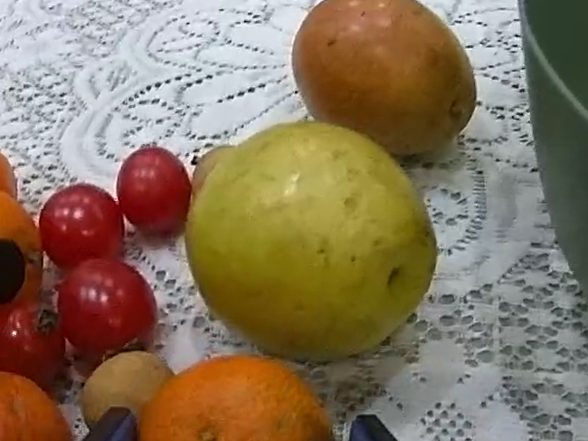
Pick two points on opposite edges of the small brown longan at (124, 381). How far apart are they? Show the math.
Real size ≈ 2.7 cm
Edge pixels: (87, 423), (153, 351)
Size in pixels = √((153 − 87)² + (423 − 351)²) = 98 px
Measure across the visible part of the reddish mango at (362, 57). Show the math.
Real size ≈ 6.9 cm
Edge pixels: (300, 27), (474, 112)
Size in pixels = √((474 − 300)² + (112 − 27)²) = 194 px
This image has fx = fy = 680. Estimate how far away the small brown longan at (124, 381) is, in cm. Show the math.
Depth = focal length × real size / size in pixels = 680 × 2.7 / 98 = 18.7 cm
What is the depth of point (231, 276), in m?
0.169
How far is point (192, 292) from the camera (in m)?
0.223
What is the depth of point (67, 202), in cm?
22.1
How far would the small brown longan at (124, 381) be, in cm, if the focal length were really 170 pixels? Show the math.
Depth = focal length × real size / size in pixels = 170 × 2.7 / 98 = 4.7 cm
